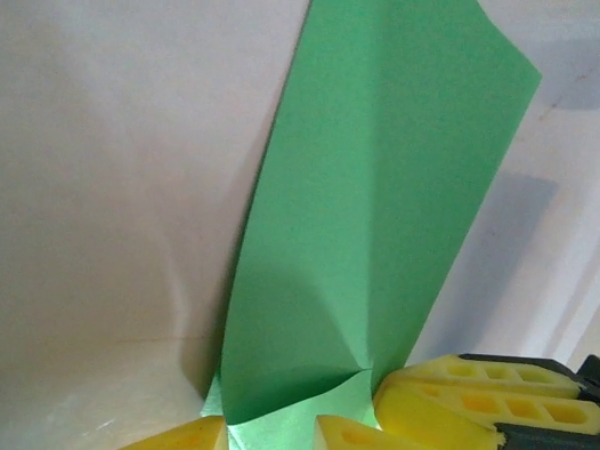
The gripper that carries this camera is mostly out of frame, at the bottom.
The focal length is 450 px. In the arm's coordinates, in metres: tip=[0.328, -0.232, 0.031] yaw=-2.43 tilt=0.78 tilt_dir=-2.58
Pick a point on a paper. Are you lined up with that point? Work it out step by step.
Paper: at (407, 94)
Where the gripper would land if it went straight down: (235, 408)
Error right in the picture ≈ 0.052 m
Error up in the picture ≈ 0.060 m
Picture right, in the arm's axes = (cos(yaw), sin(yaw)) = (cos(-2.43), sin(-2.43)) = (-0.757, -0.653)
Picture up, in the arm's axes = (-sin(yaw), cos(yaw)) = (0.653, -0.757)
Move = error right × picture right + error up × picture up = 0.052 × (-0.757, -0.653) + 0.060 × (0.653, -0.757) = (0.000, -0.079) m
New position = tip + move = (0.328, -0.232) + (0.000, -0.079) = (0.328, -0.311) m
Length of the move = √(0.000² + (-0.079)²) = 0.079 m
Lined up (within 0.02 m)? 0.079 ≥ 0.02, so no
